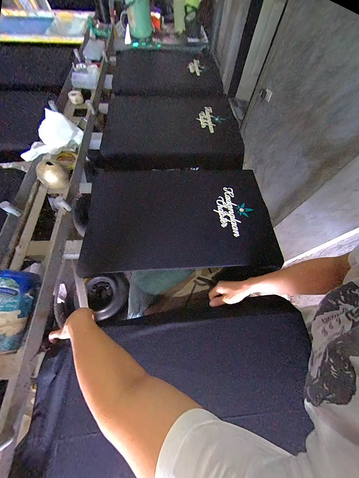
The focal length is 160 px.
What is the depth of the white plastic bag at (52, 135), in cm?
60.7
